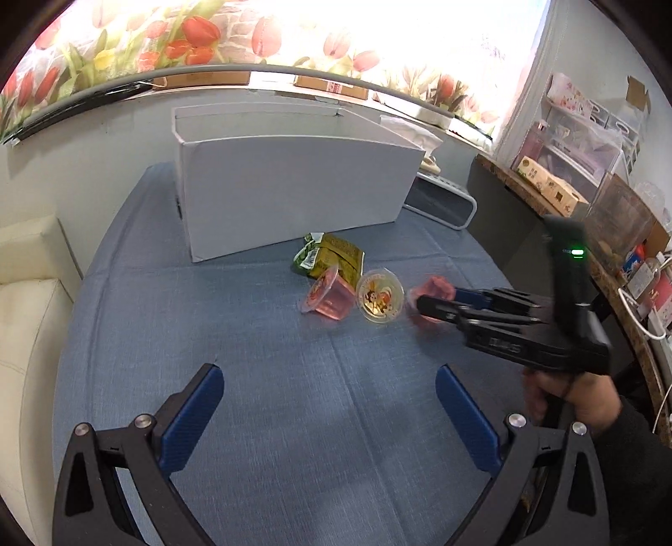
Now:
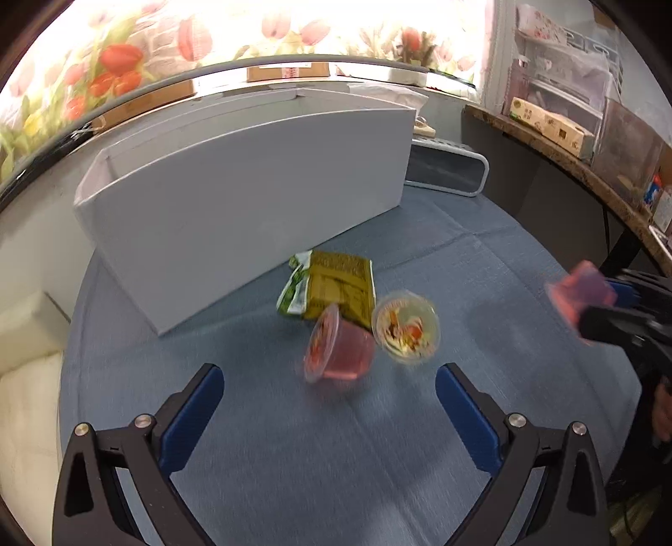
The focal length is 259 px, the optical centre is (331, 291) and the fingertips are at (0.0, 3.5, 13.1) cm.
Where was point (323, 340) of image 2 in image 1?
[323, 286]
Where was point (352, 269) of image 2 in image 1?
[349, 252]
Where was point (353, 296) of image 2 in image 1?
[346, 269]
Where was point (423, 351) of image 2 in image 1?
[389, 314]
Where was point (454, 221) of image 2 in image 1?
[436, 244]
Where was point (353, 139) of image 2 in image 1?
[373, 164]
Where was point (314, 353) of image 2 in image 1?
[313, 295]
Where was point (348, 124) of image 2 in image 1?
[373, 152]
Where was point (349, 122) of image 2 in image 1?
[371, 150]
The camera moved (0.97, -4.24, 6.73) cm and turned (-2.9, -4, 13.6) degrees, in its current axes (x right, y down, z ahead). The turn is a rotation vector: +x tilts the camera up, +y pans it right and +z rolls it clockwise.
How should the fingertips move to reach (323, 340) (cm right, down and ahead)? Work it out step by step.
Match in image 1: (323, 286)
Lens distortion: small
Corrected for the turn = (323, 286) rotated by (2.9, 4, -13.6) degrees = (338, 273)
Shift in y = 273 - 340 = -67 px
Pixels from centre = 273 - 291 = -18 px
Depth = (focal length · move down - pixels from centre · move ahead) / shift = (259 · (-4.24) - (-18) · 6.73) / (-67) = (-1098.16 - (-121.14)) / (-67) = -977.02 / (-67) = 14.6 cm
Right of the camera = (x - centre x) · depth / focal length = (323 - 331) · 14.6 / 259 = -0.5 cm
Down from the camera = (y - centre y) · depth / focal length = (340 - 291) · 14.6 / 259 = 2.8 cm
Offset = (right, down, depth) - fingertips = (-0.5, 2.8, 14.6) - (0.0, 3.5, 13.1) = (-0.5, -0.7, 1.5) cm
If I closed now, would that point be between the fingertips? no
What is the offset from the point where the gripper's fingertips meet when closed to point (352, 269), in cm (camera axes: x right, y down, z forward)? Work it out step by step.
Match in image 1: (349, 252)
Lens distortion: small
Corrected for the turn = (349, 252) rotated by (2.9, 4, -13.6) degrees = (356, 233)
Shift in y = 233 - 269 = -36 px
Pixels from centre = 233 - 291 = -58 px
Depth = (focal length · move down - pixels from centre · move ahead) / shift = (259 · (-4.24) - (-58) · 6.73) / (-36) = (-1098.16 - (-390.34)) / (-36) = -707.82 / (-36) = 19.7 cm
Right of the camera = (x - centre x) · depth / focal length = (352 - 331) · 19.7 / 259 = 1.6 cm
Down from the camera = (y - centre y) · depth / focal length = (269 - 291) · 19.7 / 259 = -1.7 cm
Offset = (right, down, depth) - fingertips = (1.6, -1.7, 19.7) - (0.0, 3.5, 13.1) = (1.6, -5.2, 6.6) cm
If I closed now, would that point be between the fingertips? no
